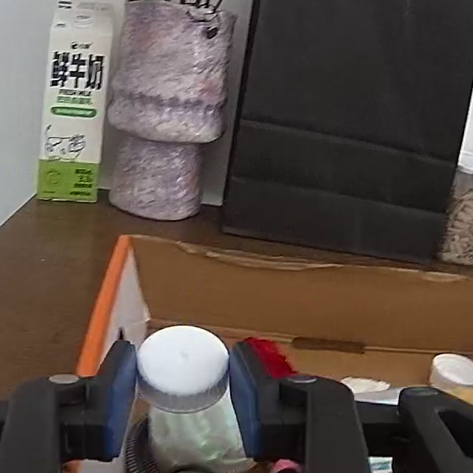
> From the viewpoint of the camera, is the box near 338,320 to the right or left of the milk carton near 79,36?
right
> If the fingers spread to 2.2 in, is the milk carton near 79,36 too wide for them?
Yes.
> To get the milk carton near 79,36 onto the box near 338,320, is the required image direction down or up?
down
